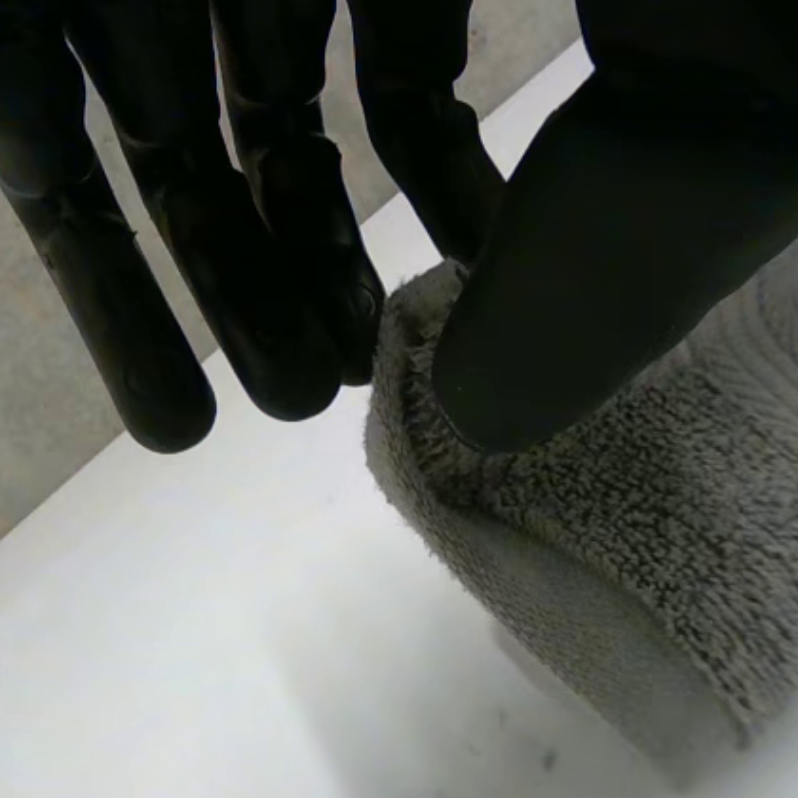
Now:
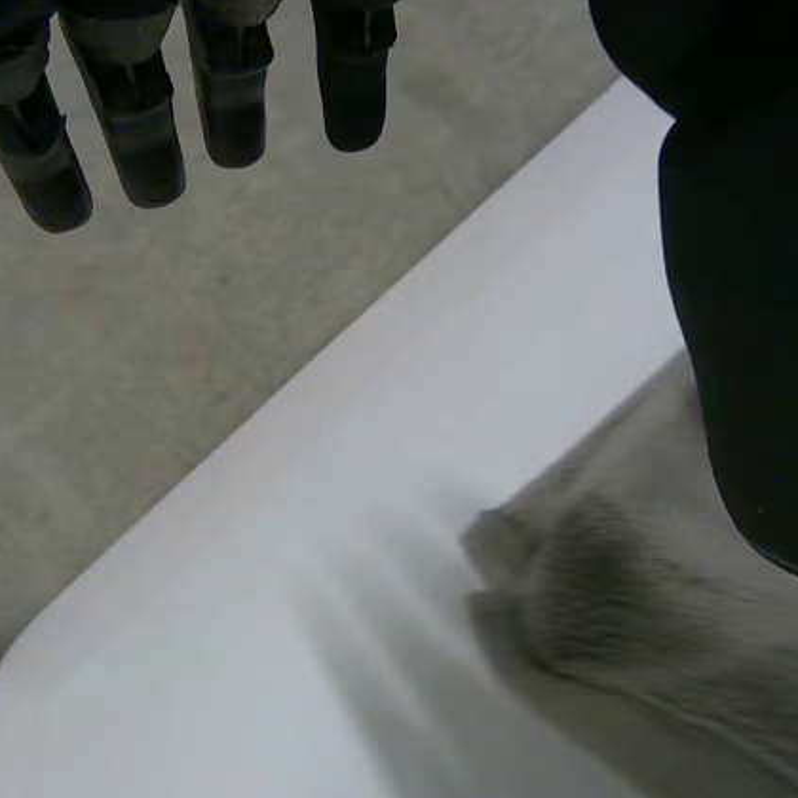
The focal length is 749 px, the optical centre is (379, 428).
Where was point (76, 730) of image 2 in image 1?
[26, 636]
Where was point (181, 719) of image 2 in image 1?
[113, 617]
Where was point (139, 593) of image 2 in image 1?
[75, 534]
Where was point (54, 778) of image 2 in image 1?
[9, 670]
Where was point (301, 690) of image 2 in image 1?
[203, 588]
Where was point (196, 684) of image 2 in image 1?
[124, 593]
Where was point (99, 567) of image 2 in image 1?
[37, 516]
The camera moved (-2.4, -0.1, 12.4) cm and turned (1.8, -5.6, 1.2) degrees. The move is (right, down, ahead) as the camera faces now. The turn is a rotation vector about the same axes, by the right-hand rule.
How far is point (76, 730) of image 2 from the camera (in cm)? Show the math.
Match in image 1: (26, 636)
Lens distortion: small
Without the rotation = (26, 636) rotated by (-1.8, 5.6, -1.2) degrees = (113, 659)
Shift in y = 659 - 730 = -71 px
Pixels from centre = 659 - 428 = 231 px
Depth = (focal length * move down - pixels from centre * move ahead) / shift = (749 * (-0.1) - 231 * 12.4) / (-71) = (-74.9 - 2864.4) / (-71) = -2939.3 / (-71) = 41.4 cm
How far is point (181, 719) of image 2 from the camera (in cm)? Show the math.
Match in image 1: (113, 617)
Lens distortion: small
Without the rotation = (113, 617) rotated by (-1.8, 5.6, -1.2) degrees = (195, 641)
Shift in y = 641 - 719 = -78 px
Pixels from centre = 641 - 428 = 213 px
Depth = (focal length * move down - pixels from centre * move ahead) / shift = (749 * (-0.1) - 213 * 12.4) / (-78) = (-74.9 - 2641.2) / (-78) = -2716.1 / (-78) = 34.8 cm
